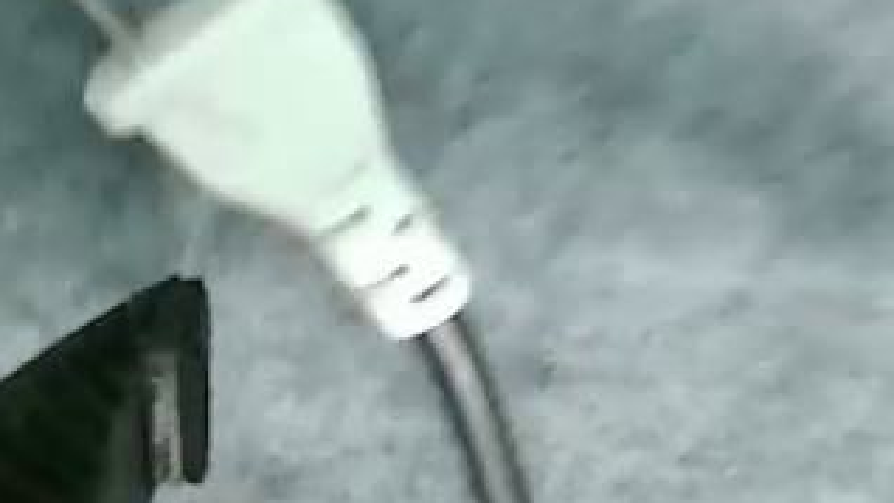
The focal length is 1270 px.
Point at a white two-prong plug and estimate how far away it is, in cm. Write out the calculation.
Pixel: (245, 80)
Edges: (139, 136), (365, 41)
Apparent size = √((365 - 139)² + (136 - 41)²) = 245 px
Real size ≈ 2.2 cm
Distance = focal length × real size / apparent size = 1270 × 2.2 / 245 = 11.4 cm
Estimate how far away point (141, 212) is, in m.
0.13
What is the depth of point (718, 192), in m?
0.13
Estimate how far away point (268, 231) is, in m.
0.13
